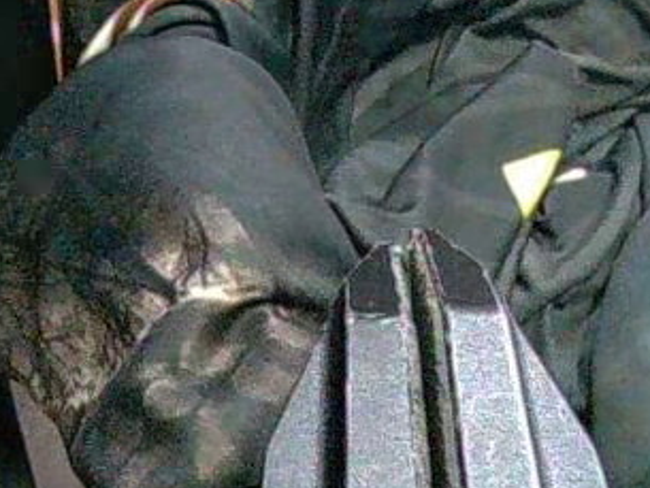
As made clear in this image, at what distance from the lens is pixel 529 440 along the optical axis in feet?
0.254

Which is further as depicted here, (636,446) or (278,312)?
(636,446)

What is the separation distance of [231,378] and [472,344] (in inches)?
2.48

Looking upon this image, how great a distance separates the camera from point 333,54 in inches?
10.04

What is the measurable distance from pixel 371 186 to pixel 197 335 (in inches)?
4.48

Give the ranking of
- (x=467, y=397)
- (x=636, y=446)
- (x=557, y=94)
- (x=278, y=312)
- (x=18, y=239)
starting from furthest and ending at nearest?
1. (x=557, y=94)
2. (x=636, y=446)
3. (x=18, y=239)
4. (x=278, y=312)
5. (x=467, y=397)

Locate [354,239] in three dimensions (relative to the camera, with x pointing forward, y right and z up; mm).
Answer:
(233, 8, 1)

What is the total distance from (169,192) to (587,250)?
0.475 feet

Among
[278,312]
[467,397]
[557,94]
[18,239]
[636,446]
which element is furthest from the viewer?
[557,94]

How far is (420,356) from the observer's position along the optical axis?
0.292ft

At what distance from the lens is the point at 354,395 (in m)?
0.083

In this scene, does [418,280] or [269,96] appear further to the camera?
[269,96]

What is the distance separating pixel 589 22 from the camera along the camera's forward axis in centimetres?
30.0

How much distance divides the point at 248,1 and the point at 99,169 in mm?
65

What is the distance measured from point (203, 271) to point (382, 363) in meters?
0.066

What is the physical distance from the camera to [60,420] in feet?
0.611

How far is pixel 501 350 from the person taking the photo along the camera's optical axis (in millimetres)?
84

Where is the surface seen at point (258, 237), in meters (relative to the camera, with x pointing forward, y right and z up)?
(0.152, -0.012, 0.001)

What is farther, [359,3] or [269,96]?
[359,3]

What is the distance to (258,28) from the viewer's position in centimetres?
20.2

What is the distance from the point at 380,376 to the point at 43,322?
12.0cm

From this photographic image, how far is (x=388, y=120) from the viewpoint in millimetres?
269

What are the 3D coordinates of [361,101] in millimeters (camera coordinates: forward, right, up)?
(272, 11, 46)
